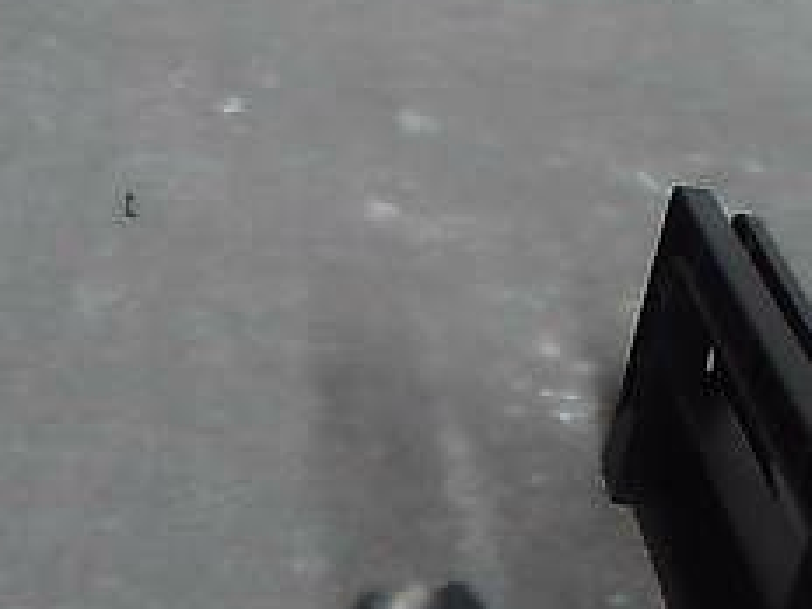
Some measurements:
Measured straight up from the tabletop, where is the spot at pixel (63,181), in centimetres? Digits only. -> 0.0
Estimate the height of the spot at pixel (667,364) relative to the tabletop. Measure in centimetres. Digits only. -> 4.2
